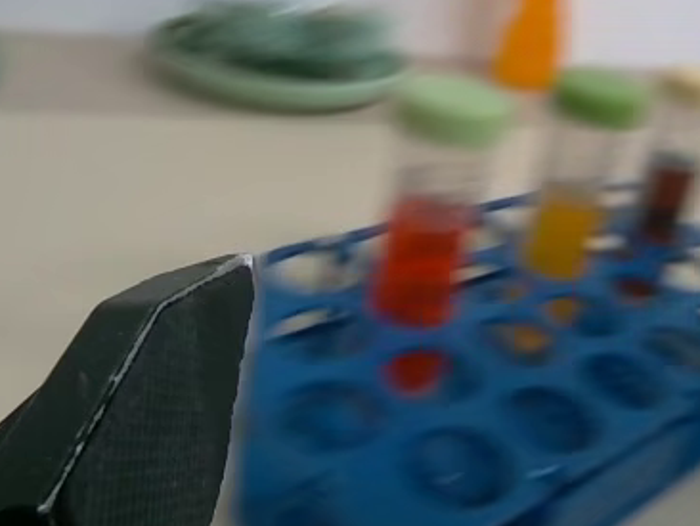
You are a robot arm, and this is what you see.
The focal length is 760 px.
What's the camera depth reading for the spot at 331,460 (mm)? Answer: roughly 193 millimetres
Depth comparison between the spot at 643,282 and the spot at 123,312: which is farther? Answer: the spot at 643,282
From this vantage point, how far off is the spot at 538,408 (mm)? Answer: roughly 224 millimetres
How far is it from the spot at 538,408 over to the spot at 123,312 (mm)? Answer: roughly 171 millimetres
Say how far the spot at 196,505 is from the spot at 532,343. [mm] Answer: roughly 181 millimetres
